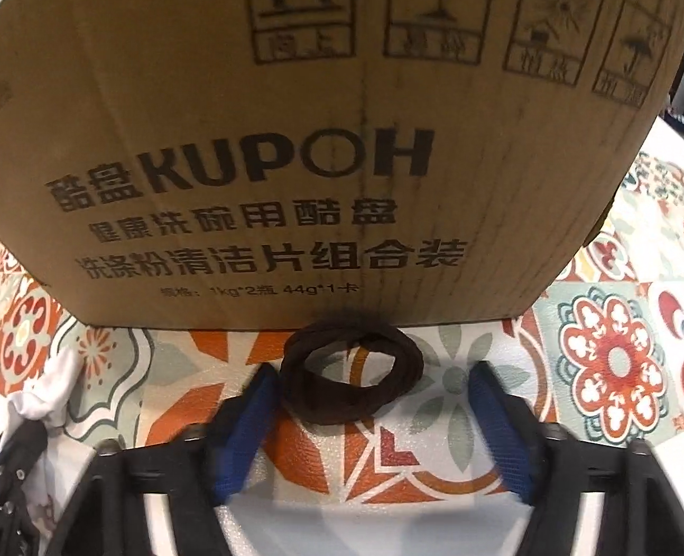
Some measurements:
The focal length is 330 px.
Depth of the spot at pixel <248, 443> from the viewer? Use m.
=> 0.083 m
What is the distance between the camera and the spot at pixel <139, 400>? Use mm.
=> 123 mm
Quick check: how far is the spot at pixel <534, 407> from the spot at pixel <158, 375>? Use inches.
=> 6.6 in
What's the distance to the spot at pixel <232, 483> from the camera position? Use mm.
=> 66 mm
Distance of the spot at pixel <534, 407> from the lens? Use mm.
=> 112 mm
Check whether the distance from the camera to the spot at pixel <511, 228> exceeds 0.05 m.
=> yes
